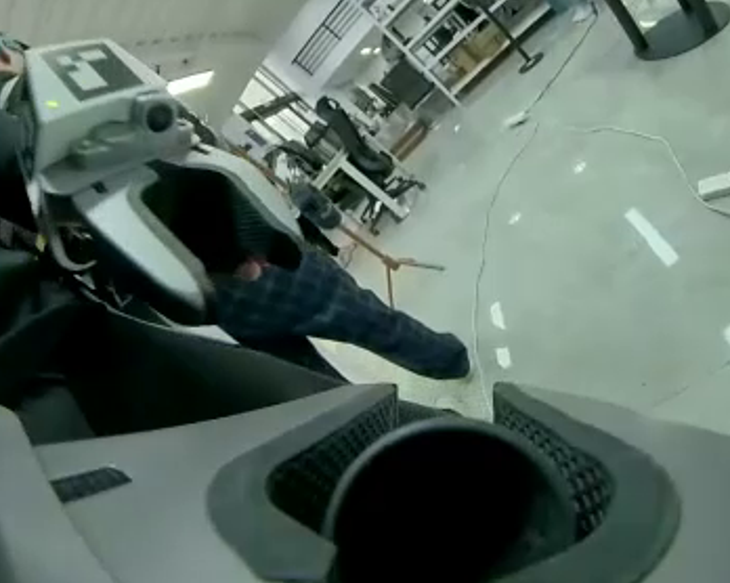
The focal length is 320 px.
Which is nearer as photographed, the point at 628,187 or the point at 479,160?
the point at 628,187

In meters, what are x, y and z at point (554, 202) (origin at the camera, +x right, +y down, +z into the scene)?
(0.776, -0.354, 1.116)

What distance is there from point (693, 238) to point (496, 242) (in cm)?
84.6

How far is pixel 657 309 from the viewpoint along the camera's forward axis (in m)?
0.584

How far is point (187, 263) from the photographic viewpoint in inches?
5.62

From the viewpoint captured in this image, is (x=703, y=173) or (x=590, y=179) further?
(x=590, y=179)

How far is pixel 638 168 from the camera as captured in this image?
2.569 feet

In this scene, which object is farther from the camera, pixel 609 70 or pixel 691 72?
pixel 609 70

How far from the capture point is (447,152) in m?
2.716

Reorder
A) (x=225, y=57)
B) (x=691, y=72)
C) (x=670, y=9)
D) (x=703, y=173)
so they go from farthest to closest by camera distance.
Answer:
(x=225, y=57) → (x=670, y=9) → (x=691, y=72) → (x=703, y=173)

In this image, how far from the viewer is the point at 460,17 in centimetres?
302.7

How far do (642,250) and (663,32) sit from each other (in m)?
1.453

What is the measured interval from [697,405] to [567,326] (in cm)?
42.7

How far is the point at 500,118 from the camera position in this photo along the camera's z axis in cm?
211.2

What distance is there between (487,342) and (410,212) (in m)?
1.748

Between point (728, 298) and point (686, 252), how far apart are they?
0.595ft

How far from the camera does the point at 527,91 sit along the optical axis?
195.8 cm

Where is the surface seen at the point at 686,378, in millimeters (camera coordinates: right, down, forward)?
(657, 226, 465)

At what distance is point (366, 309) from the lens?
803mm

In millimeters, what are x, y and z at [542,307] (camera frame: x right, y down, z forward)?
(570, 69, 940)

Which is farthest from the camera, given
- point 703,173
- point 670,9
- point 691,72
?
point 670,9

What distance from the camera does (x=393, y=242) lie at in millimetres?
2523

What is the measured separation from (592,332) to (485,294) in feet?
1.710
